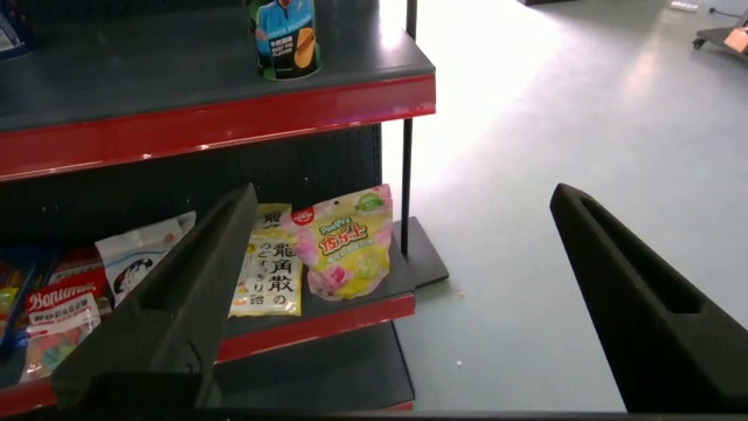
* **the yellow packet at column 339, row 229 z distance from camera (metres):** 0.621
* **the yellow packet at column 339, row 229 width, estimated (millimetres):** 154
